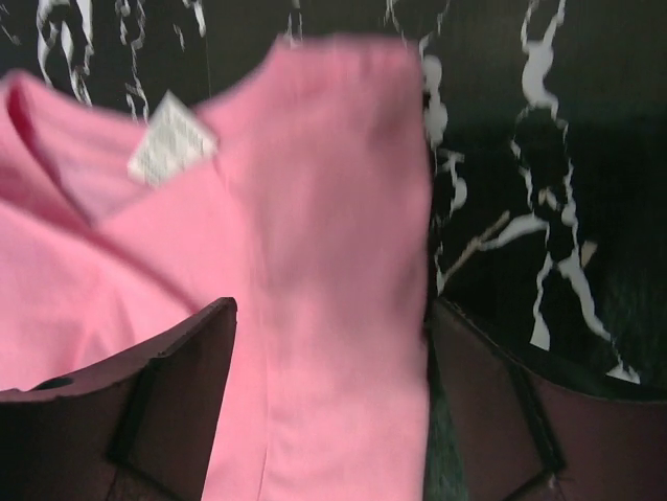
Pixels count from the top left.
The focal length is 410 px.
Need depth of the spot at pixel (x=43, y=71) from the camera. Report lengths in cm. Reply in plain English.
In camera coordinates, the spot at pixel (x=43, y=71) has a depth of 20.8 cm.
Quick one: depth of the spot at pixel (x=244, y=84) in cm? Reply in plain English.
The distance from the camera to the spot at pixel (x=244, y=84) comes out to 16.7 cm.
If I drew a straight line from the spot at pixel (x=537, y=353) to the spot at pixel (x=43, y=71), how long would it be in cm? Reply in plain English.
Between the spot at pixel (x=537, y=353) and the spot at pixel (x=43, y=71), the distance is 25.3 cm.
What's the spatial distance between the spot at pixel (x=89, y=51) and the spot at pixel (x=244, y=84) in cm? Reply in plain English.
From the spot at pixel (x=89, y=51) to the spot at pixel (x=244, y=84) it is 8.9 cm.
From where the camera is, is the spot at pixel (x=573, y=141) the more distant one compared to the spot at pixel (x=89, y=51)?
no
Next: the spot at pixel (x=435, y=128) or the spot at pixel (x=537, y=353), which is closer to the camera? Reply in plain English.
Between the spot at pixel (x=435, y=128) and the spot at pixel (x=537, y=353), the one more in the foreground is the spot at pixel (x=537, y=353).
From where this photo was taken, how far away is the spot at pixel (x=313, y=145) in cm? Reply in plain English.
The depth at the spot at pixel (x=313, y=145) is 14.7 cm.
